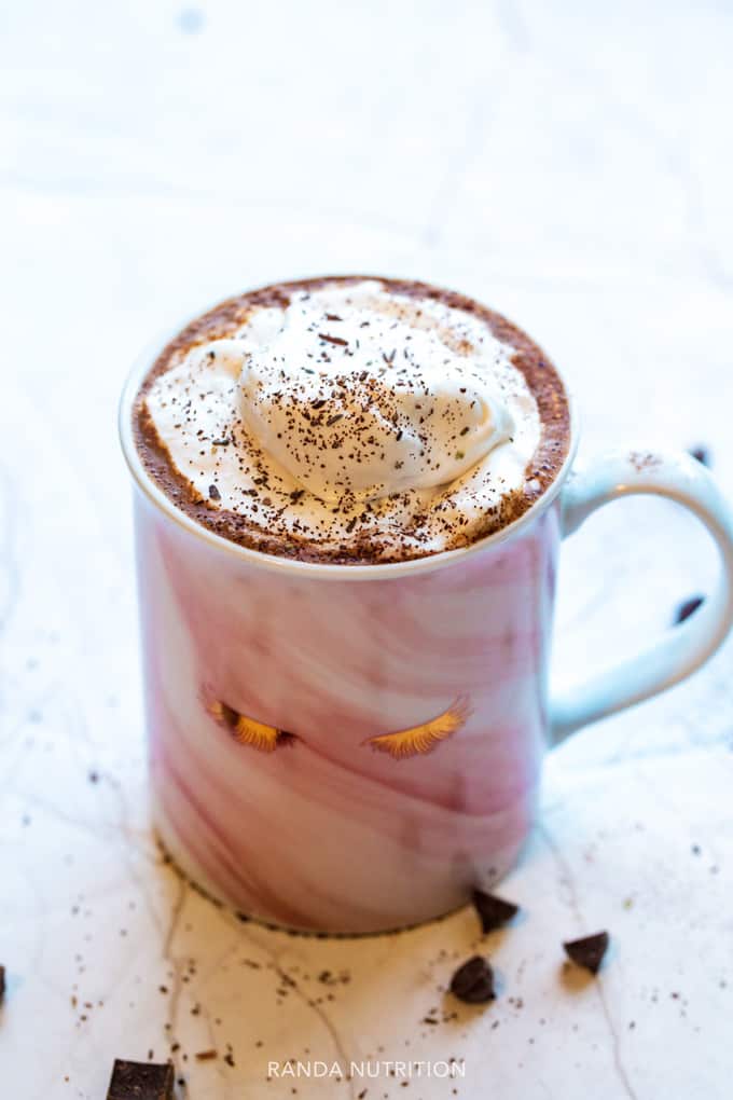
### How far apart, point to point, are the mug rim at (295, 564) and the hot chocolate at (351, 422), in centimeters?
2.9 cm

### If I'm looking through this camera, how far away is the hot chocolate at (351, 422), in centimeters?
36.4 cm

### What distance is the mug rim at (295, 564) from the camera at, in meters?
0.353 m

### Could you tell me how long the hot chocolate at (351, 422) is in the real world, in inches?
3.1 in

